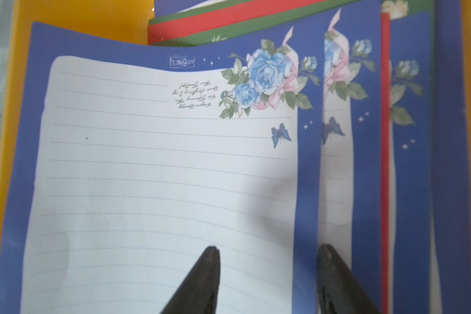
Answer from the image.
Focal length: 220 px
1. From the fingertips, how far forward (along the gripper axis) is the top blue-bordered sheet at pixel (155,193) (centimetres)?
3.3 cm
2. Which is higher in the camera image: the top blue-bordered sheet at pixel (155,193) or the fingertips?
The top blue-bordered sheet at pixel (155,193)
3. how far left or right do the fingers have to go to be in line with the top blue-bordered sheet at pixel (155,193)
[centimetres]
Left: 5.9 cm
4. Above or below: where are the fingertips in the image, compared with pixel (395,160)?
Below
